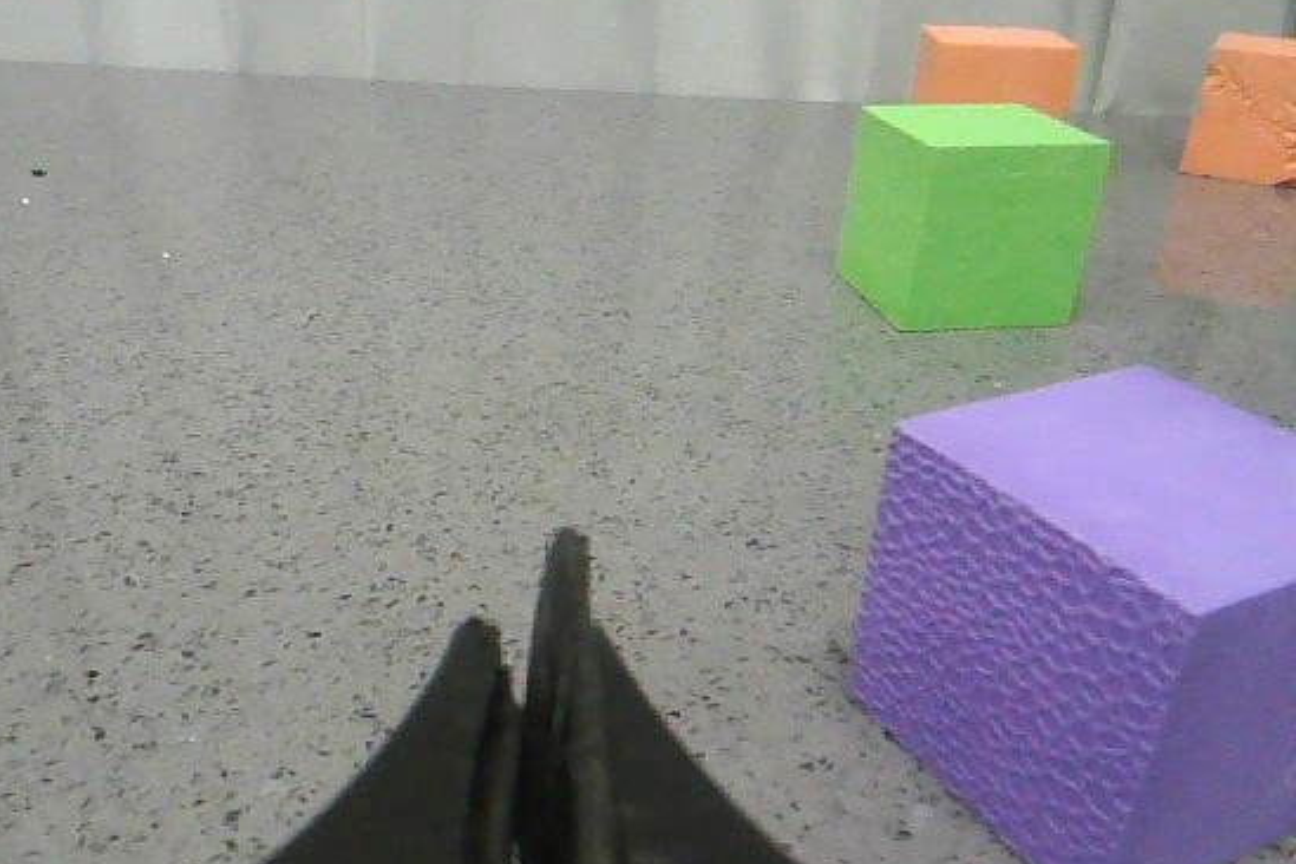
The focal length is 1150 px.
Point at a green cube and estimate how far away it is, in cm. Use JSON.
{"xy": [973, 199], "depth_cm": 36.9}
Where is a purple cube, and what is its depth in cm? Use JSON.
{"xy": [1077, 636], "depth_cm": 17.0}
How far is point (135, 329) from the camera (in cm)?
37.7
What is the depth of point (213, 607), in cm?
24.5
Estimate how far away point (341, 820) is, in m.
0.080
